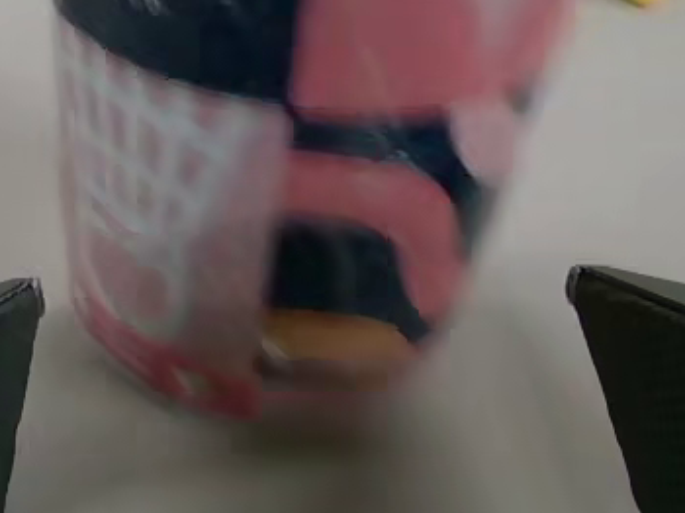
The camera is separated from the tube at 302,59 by 7.4 centimeters.
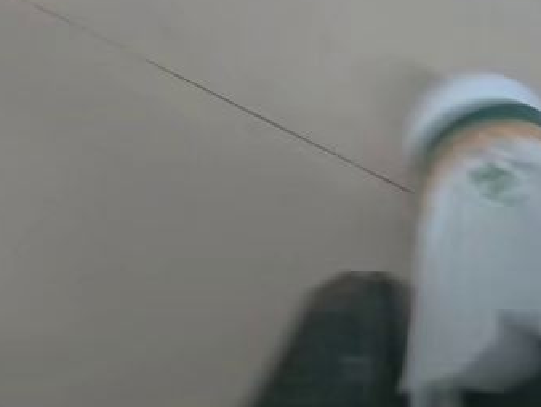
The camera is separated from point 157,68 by 12.6 centimeters.
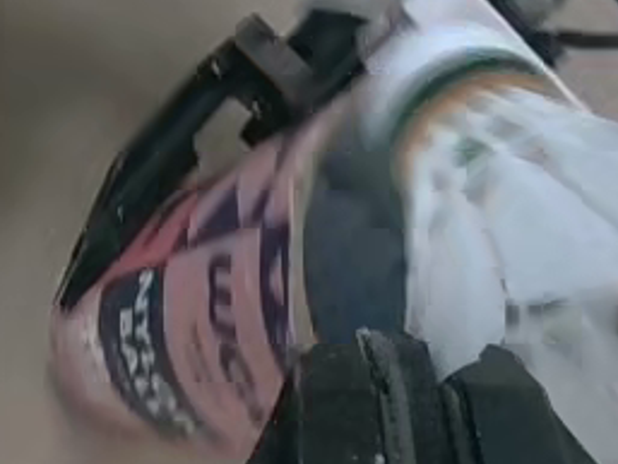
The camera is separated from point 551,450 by 7.0 centimeters.
